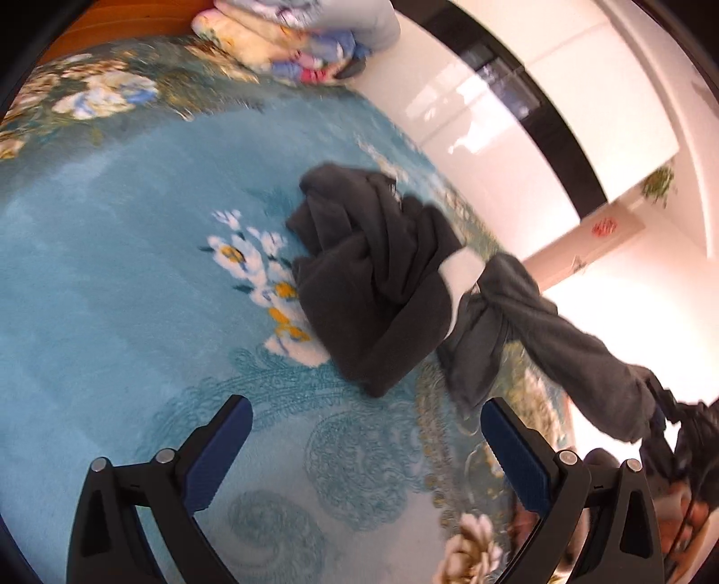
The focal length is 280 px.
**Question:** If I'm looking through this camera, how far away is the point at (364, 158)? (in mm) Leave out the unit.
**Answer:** 688

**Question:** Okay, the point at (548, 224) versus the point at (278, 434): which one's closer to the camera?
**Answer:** point at (278, 434)

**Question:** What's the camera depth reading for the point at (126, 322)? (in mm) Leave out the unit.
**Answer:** 159

